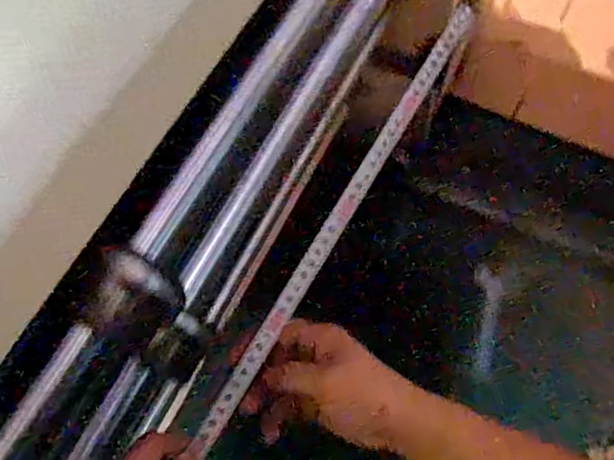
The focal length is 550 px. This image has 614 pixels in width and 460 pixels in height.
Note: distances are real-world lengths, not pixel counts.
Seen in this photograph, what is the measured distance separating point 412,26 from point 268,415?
2.351ft

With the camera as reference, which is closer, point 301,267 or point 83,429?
point 301,267

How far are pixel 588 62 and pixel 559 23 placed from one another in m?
0.15

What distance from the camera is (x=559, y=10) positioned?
1.72 m

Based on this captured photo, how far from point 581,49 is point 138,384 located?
176.8 cm

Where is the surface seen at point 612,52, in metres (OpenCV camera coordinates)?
(0.971, -0.566, 1.721)

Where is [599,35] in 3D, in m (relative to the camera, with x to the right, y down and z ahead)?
(0.920, -0.613, 1.702)

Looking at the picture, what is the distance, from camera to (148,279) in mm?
477

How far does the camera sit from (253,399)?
38.9cm

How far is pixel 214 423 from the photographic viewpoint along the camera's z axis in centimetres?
38.2

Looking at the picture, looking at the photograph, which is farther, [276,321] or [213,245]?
[213,245]

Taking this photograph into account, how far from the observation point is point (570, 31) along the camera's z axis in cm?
174.1

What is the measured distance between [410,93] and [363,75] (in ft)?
1.55

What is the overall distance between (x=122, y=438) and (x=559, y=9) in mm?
1797

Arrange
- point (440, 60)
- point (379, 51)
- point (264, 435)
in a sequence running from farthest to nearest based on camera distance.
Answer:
point (379, 51) → point (440, 60) → point (264, 435)

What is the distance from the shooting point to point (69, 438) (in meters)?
0.45

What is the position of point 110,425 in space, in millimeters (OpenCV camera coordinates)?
(-164, 164, 471)

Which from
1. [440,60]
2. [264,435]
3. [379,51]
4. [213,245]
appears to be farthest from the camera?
[379,51]

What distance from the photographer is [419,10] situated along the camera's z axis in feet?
2.92

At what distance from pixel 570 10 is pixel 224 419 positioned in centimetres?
179.8

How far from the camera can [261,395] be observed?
39.0cm

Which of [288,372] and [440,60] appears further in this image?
[440,60]

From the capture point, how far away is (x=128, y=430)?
0.47 meters
